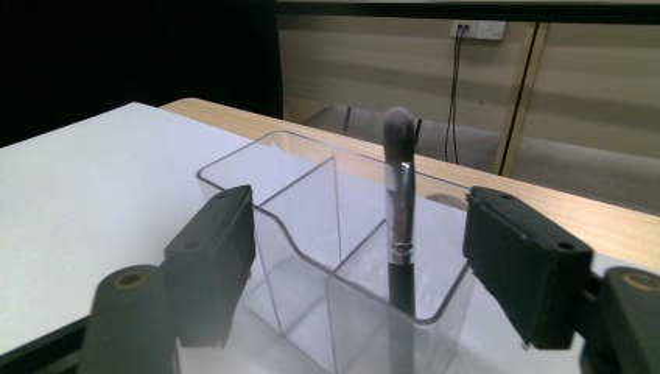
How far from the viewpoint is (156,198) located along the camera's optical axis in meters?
0.331

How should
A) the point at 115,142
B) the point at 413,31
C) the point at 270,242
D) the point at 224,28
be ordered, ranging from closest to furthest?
1. the point at 270,242
2. the point at 115,142
3. the point at 224,28
4. the point at 413,31

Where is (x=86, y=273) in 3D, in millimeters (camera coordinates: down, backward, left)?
(66, -254, 184)

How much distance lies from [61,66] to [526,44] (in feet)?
4.301

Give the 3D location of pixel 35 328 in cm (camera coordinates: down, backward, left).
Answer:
(9.1, -21.7, 19.0)

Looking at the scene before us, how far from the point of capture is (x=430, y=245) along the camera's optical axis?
16.2 cm

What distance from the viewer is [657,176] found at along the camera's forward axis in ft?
4.458

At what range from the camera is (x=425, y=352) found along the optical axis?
117 millimetres

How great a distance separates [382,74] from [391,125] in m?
1.371

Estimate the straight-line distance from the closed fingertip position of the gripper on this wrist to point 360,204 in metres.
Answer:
0.080

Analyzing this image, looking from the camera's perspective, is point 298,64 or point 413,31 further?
point 298,64

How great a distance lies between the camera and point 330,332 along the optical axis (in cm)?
15.3

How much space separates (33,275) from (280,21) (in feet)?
5.093

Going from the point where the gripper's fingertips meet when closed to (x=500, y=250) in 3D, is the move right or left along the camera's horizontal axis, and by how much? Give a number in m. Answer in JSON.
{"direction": "right", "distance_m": 0.034}

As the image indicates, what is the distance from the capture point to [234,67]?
3.779 feet

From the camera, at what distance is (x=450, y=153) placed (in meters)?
1.588

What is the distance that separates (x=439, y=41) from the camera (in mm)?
1241

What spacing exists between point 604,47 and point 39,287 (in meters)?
1.379

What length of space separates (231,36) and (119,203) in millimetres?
936

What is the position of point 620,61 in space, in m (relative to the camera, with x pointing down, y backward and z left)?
(-0.375, -1.002, -0.872)

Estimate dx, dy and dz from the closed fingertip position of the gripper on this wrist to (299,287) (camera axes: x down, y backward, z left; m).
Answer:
(0.036, -0.038, 0.022)

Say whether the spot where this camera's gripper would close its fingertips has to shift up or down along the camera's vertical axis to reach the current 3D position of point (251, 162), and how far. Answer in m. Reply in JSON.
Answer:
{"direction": "up", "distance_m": 0.022}

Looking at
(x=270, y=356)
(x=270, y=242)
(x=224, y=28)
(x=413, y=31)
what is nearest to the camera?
(x=270, y=242)

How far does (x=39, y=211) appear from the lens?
32.7 centimetres

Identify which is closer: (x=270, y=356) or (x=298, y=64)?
(x=270, y=356)

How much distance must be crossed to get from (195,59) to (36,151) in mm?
670

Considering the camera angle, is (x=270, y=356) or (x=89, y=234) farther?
(x=89, y=234)
